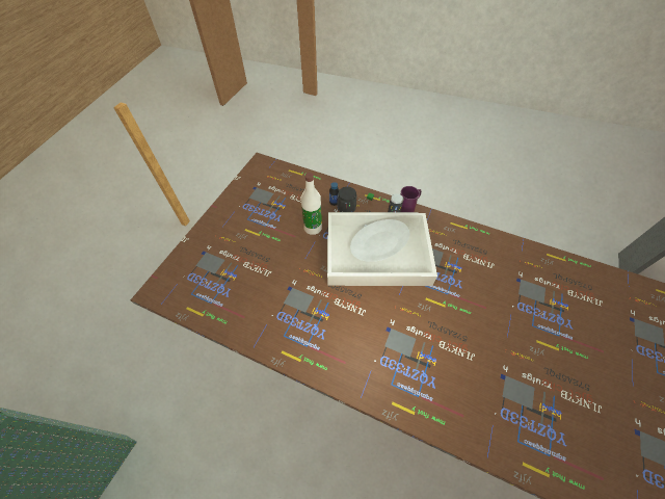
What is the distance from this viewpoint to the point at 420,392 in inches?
43.03

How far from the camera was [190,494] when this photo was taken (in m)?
1.712

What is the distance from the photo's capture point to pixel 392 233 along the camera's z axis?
1.354m

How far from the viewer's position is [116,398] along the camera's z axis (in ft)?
6.431

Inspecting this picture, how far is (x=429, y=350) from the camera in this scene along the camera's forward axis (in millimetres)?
1168

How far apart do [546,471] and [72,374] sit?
240.4cm

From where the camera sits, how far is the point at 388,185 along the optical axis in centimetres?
291.0

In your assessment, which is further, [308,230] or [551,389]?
[308,230]

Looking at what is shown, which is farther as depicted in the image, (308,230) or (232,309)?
(308,230)

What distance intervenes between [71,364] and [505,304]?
2.410 meters

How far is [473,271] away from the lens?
134.3 cm

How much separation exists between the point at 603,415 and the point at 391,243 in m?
0.851

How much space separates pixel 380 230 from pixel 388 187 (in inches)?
62.74

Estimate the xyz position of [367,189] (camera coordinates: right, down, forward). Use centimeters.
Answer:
(16.1, -27.7, 158.7)

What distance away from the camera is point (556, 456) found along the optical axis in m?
0.995

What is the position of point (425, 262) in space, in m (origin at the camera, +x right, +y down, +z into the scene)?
(0.368, 0.051, 1.355)

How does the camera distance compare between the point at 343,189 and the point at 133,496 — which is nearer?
the point at 343,189
